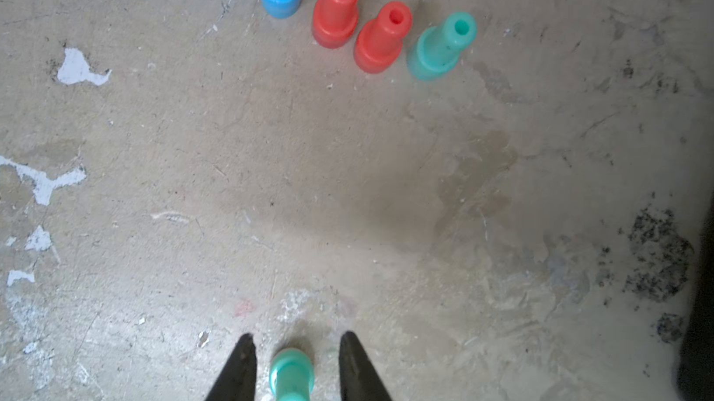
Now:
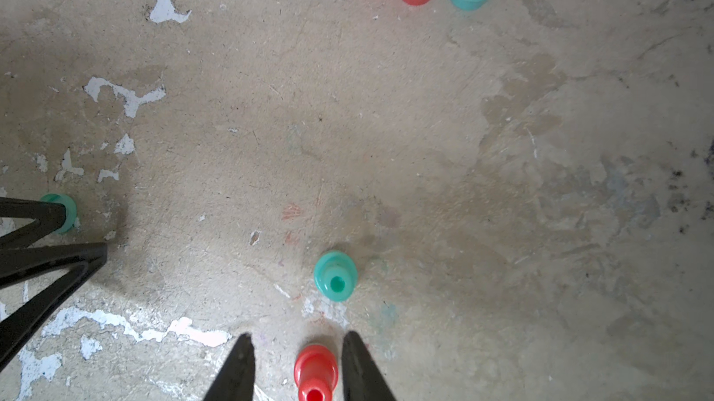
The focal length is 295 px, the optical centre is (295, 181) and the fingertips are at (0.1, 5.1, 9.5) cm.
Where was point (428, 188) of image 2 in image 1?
[384, 275]
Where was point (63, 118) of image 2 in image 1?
out of view
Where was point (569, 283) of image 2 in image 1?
[511, 359]
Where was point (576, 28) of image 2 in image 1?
[529, 104]
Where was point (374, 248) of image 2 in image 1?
[331, 340]
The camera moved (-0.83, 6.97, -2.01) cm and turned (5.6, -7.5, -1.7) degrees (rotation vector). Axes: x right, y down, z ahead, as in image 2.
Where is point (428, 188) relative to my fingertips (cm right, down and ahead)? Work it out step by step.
In image 1: (384, 275)
Lens distortion: small
Corrected for the turn = (384, 275) rotated by (-5.6, 7.5, 1.7) degrees = (429, 317)
Parallax in y = 317 - 188 = 129 px
Pixels from centre = 317 - 181 = 136 px
Depth = (focal length * move down - pixels from centre * move ahead) / parallax = (295 * 6.97 - 136 * (-2.01)) / 129 = (2056.15 - (-273.36)) / 129 = 2329.51 / 129 = 18.1 cm
Right of the camera = (x - centre x) * depth / focal length = (428 - 295) * 18.1 / 295 = 8.2 cm
Down from the camera = (y - centre y) * depth / focal length = (188 - 181) * 18.1 / 295 = 0.4 cm
Offset = (right, down, depth) - fingertips = (8.2, 0.4, 18.1) - (0.1, 5.1, 9.5) = (8.1, -4.7, 8.6) cm
Between the fingers? no
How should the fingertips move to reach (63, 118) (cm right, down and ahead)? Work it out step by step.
In image 1: out of view, so can't triangulate
Estimated depth: about 21.5 cm
Right of the camera: about -17.0 cm
Down from the camera: about -4.3 cm
Offset = (right, down, depth) - fingertips = (-17.0, -4.3, 21.5) - (0.1, 5.1, 9.5) = (-17.1, -9.4, 12.0) cm
Between the fingers? no
